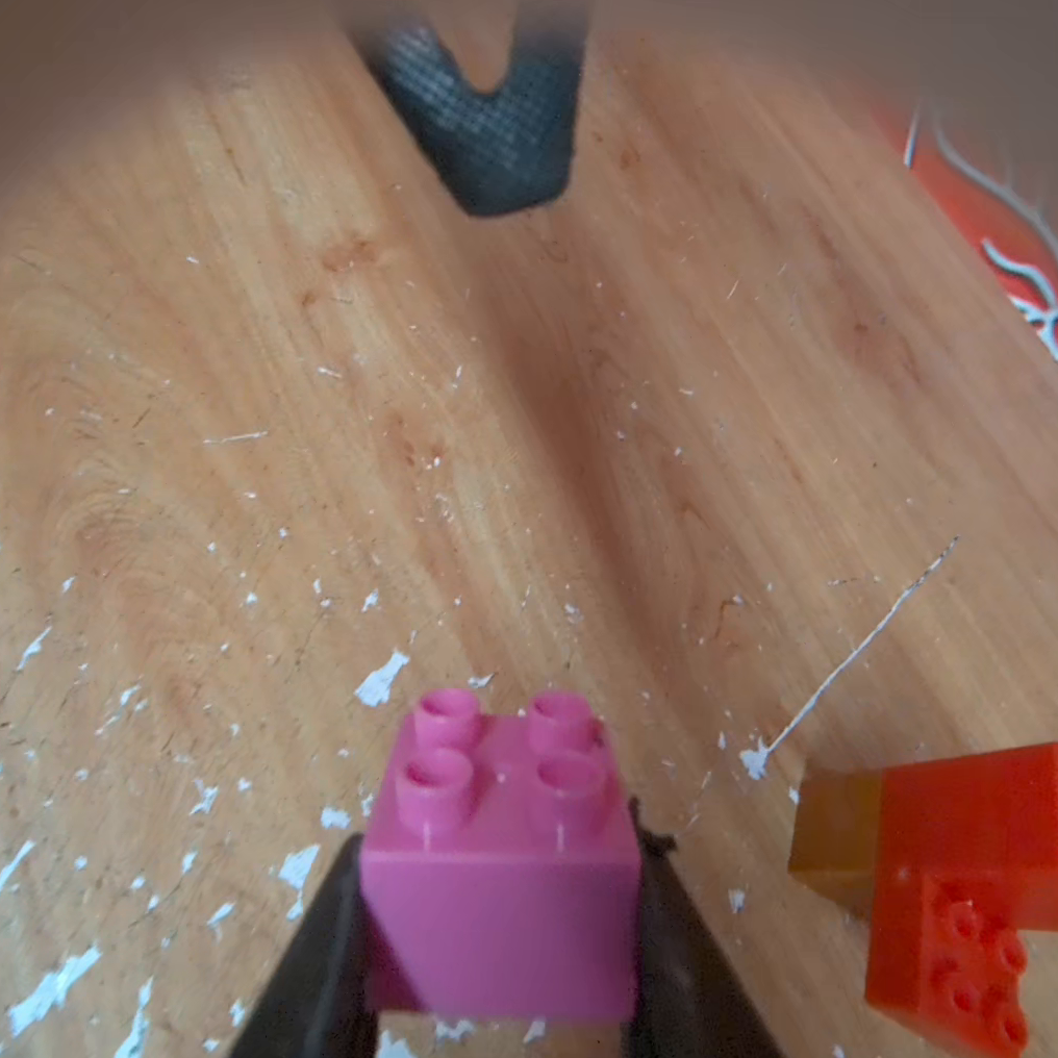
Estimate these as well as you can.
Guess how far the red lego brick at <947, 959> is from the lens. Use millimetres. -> 187 mm.
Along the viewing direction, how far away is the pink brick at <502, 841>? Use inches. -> 3.0 in.
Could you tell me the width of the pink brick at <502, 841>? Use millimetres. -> 31 mm.
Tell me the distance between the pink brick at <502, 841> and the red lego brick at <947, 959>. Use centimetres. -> 18.3 cm.
